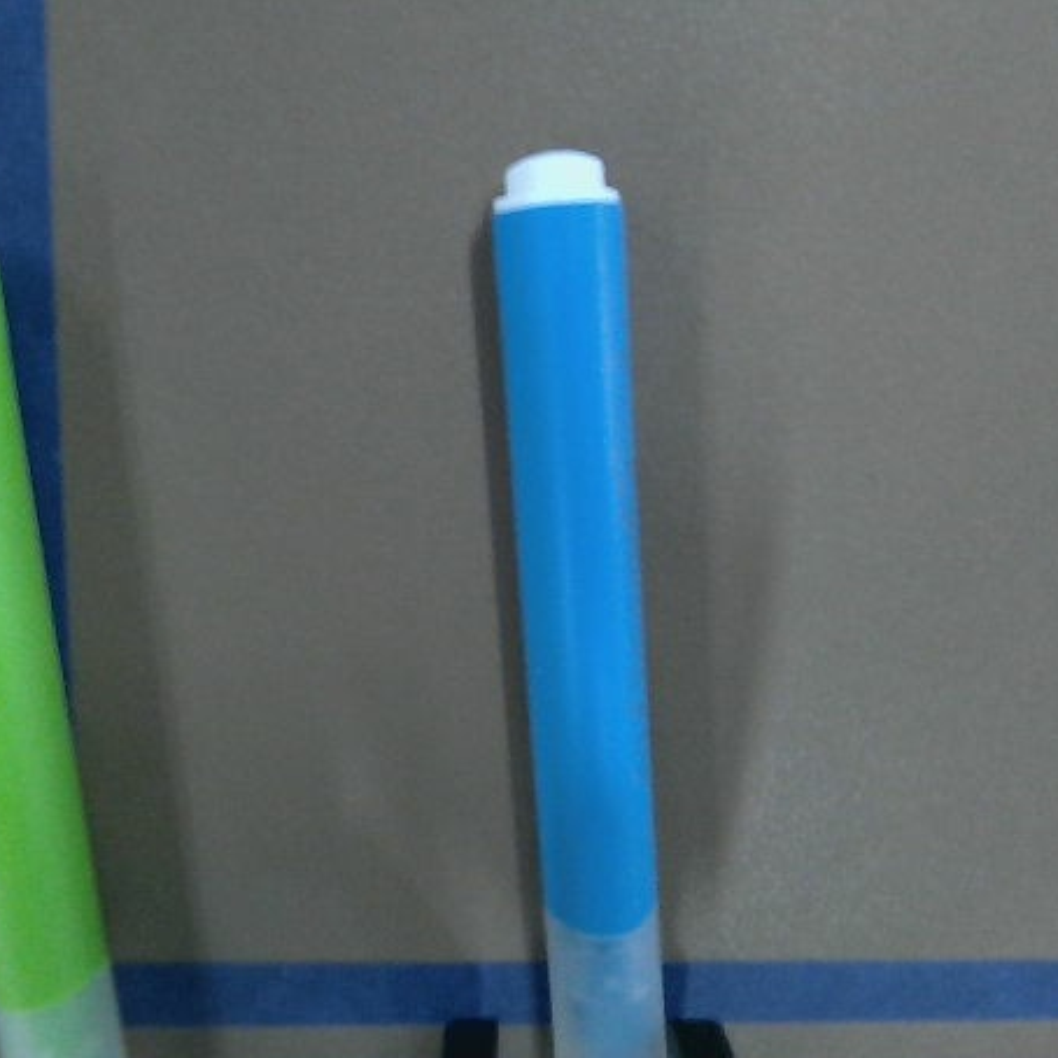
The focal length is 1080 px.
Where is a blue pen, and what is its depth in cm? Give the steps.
Location: (574, 590)
Endpoints: (521, 609), (642, 602)
Span in the image = sqrt((642 - 521)**2 + (609 - 602)**2) = 121 px
Actual span ~ 1.5 cm
Distance = focal length * actual span / span in the image = 1080 * 1.5 / 121 = 13.4 cm
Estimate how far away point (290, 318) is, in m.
0.14
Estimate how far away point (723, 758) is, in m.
0.15
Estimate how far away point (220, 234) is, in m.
0.14
